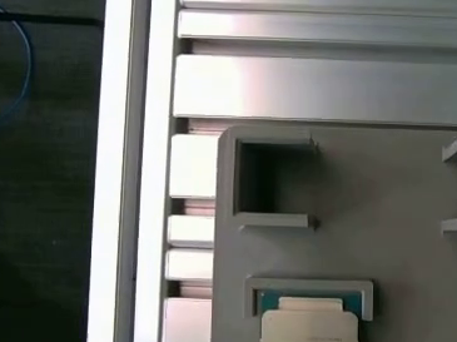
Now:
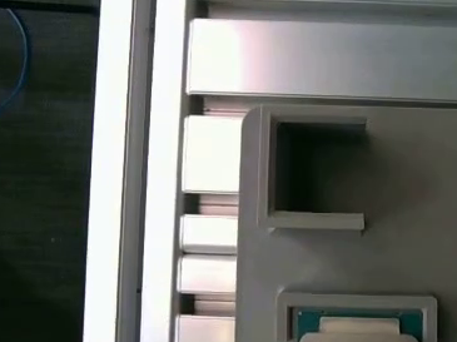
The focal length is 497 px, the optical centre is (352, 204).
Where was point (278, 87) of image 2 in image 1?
[249, 111]
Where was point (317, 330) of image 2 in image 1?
[276, 307]
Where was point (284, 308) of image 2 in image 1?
[250, 291]
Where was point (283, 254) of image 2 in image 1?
[251, 247]
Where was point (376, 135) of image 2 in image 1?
[324, 151]
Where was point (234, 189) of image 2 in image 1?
[212, 195]
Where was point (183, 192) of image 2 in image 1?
[170, 197]
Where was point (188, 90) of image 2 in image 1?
[175, 114]
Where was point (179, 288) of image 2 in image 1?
[167, 276]
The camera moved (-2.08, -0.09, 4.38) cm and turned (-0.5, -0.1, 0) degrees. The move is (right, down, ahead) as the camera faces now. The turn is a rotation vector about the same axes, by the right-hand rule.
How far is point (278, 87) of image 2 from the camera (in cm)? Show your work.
In image 1: (249, 111)
Lens distortion: small
With the camera's turn undone = (249, 111) rotated by (0.5, 0.1, 0) degrees = (250, 107)
Disparity in x = 250 - 278 = -28 px
Pixels from centre = 250 - 352 = -102 px
Depth = (focal length · move right - pixels from centre · move ahead) / disparity = (497 · (-2.08) - (-102) · 4.38) / (-28) = (-1033.76 - (-446.76)) / (-28) = -587 / (-28) = 21.0 cm
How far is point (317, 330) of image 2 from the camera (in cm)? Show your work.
In image 1: (276, 307)
Lens distortion: small
With the camera's turn undone = (276, 307) rotated by (0.5, 0.1, 0) degrees = (277, 302)
Disparity in x = 277 - 317 = -40 px
Pixels from centre = 277 - 352 = -75 px
Depth = (focal length · move right - pixels from centre · move ahead) / disparity = (497 · (-2.08) - (-75) · 4.38) / (-40) = (-1033.76 - (-328.5)) / (-40) = -705.26 / (-40) = 17.6 cm
